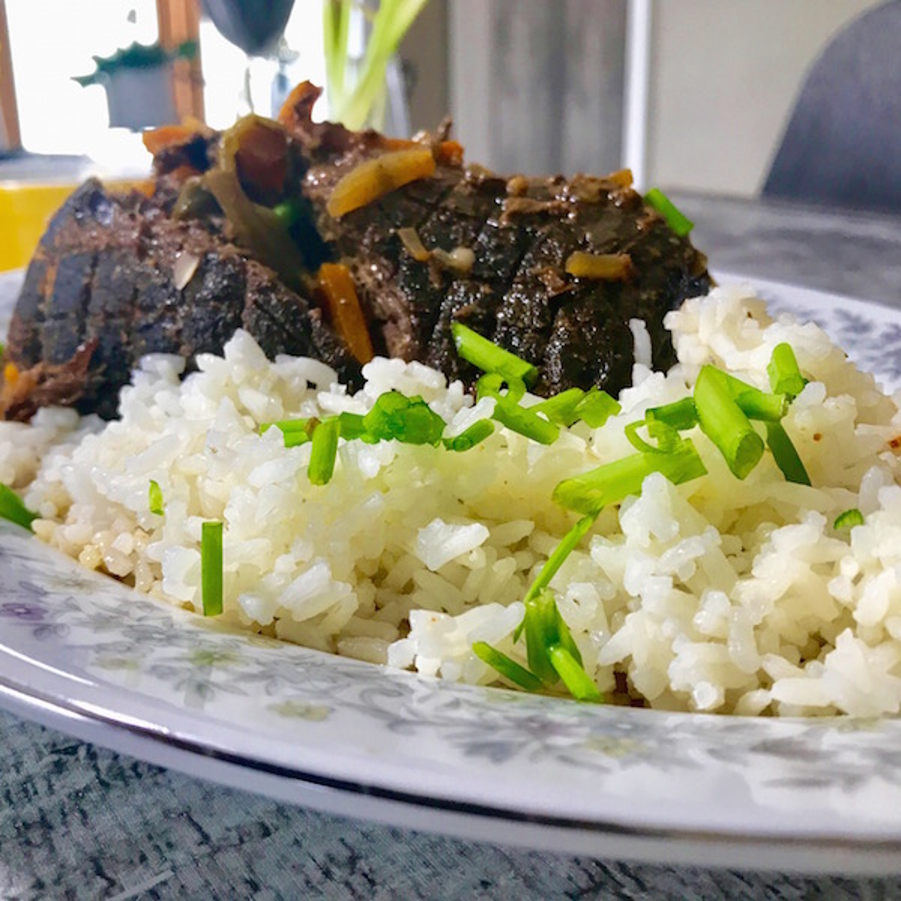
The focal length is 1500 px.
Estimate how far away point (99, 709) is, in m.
0.186
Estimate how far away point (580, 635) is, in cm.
21.9
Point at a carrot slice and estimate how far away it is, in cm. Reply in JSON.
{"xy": [379, 179], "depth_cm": 29.5}
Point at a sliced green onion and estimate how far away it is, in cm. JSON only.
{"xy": [626, 478], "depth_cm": 22.9}
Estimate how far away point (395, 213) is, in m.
0.294
